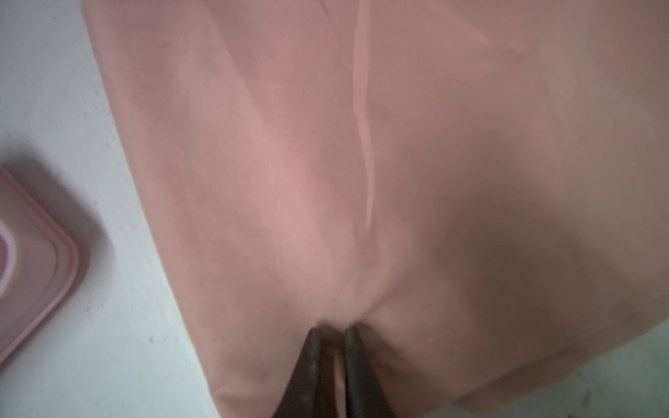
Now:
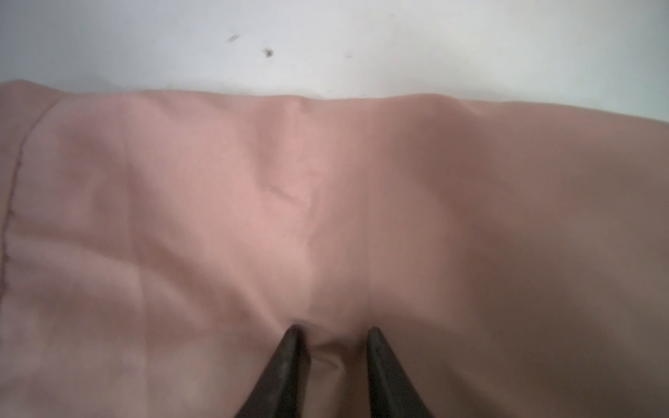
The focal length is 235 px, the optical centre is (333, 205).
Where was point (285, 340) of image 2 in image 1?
on the gripper
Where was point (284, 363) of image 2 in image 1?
on the gripper
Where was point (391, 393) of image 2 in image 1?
on the gripper
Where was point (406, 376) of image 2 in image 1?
on the gripper
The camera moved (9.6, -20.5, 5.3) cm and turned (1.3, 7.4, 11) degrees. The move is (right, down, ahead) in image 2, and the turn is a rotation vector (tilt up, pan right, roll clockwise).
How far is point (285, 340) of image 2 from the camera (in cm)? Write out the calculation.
Match in image 1: it moves with the camera, so can't triangulate
Depth by eye ≈ 8.4 cm
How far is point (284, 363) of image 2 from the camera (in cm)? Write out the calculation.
Match in image 1: it moves with the camera, so can't triangulate
Depth by eye ≈ 7.4 cm
